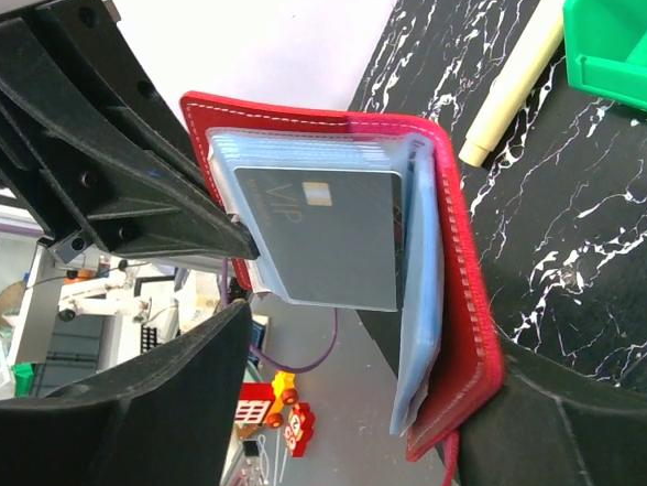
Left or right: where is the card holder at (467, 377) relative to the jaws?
Right.
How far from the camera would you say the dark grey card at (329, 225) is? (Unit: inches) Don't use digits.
Six inches.
